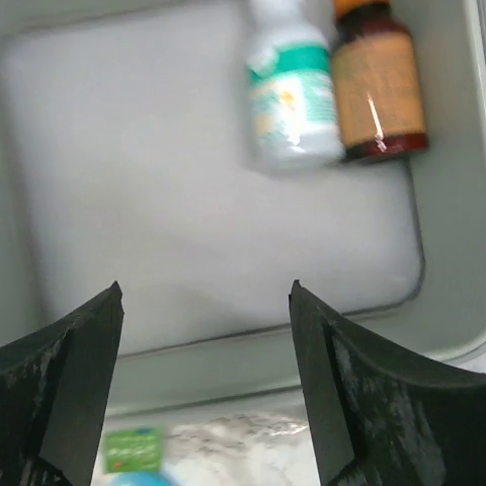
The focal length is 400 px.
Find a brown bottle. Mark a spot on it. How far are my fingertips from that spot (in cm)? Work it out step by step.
Where the fingertips would meet: at (205, 297), depth ≈ 14.9 cm
Brown bottle: at (379, 86), depth ≈ 19.3 cm
Ahead = object depth - fingertip depth = 19.3 - 14.9 = 4.4 cm
Right of the fingertips ≈ 8.3 cm
Down from the fingertips ≈ -9.7 cm
Distance = √(ahead² + right² + down²) = √(4.4² + 8.3² + (-9.7)²) = 13.5 cm
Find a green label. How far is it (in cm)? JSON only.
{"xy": [292, 96], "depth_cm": 19.3}
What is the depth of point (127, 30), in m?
0.234
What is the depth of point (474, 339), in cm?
16.9
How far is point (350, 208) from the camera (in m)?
0.238
